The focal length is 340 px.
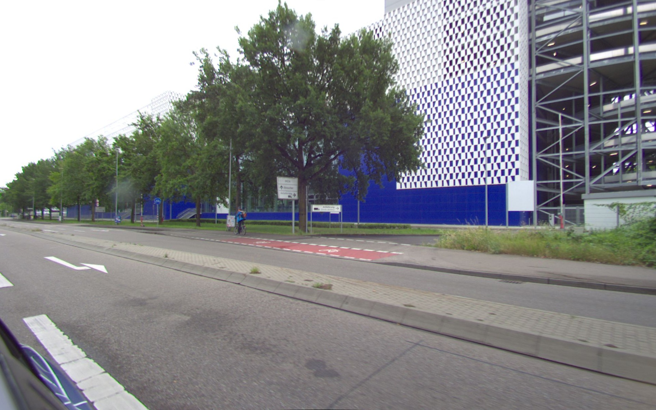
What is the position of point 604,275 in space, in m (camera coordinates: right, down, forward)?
(6.85, 1.70, 8.28)

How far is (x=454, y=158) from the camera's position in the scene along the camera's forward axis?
4139cm

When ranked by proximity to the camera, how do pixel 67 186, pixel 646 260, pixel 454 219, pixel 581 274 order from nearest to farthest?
pixel 581 274
pixel 646 260
pixel 454 219
pixel 67 186

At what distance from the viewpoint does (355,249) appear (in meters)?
15.3

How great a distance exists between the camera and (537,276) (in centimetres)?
839

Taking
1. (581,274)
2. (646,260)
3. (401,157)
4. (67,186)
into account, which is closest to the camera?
(581,274)

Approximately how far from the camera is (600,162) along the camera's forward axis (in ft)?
140

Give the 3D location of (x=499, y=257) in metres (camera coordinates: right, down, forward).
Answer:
(6.12, 1.81, 11.82)

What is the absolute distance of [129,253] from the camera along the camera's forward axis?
11.4 metres

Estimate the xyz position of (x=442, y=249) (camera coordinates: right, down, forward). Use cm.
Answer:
(500, 187, 1421)

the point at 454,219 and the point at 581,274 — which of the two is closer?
the point at 581,274

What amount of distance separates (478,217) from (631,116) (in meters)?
20.3

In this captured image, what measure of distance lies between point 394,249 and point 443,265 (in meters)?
4.43

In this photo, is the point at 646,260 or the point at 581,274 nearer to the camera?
the point at 581,274

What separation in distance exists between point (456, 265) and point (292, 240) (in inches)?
456

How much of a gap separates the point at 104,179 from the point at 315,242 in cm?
4394

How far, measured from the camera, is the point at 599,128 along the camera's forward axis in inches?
1681

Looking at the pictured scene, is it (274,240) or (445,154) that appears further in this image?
(445,154)

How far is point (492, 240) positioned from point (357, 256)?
5.15 metres

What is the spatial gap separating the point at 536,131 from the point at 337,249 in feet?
119

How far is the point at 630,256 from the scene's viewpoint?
9576 millimetres

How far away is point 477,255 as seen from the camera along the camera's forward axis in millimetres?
12419

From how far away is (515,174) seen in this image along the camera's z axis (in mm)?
36920
